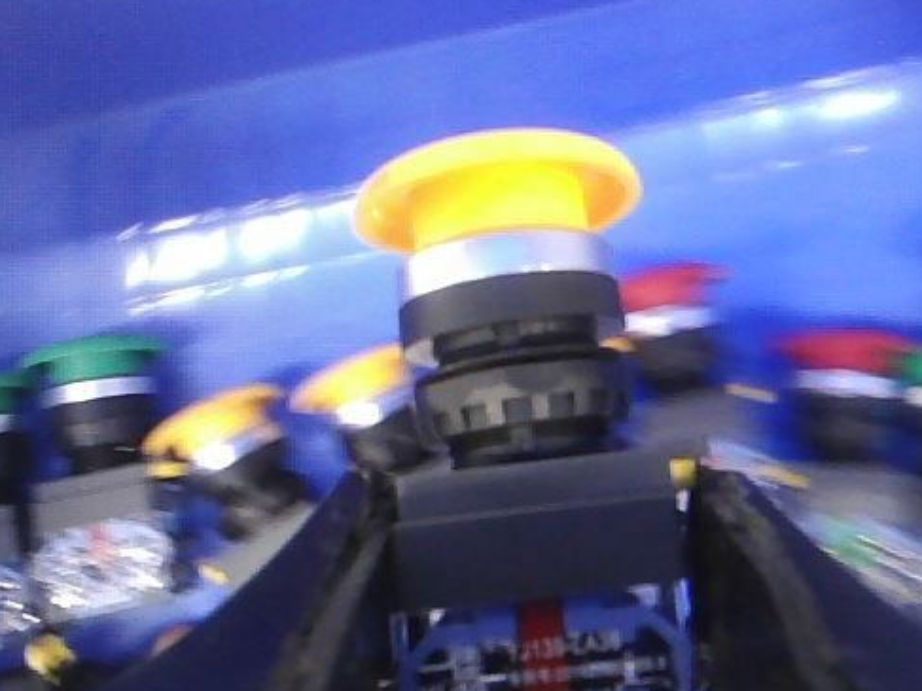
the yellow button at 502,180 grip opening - 0.01 m
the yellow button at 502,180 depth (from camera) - 0.11 m
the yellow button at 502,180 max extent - 0.03 m
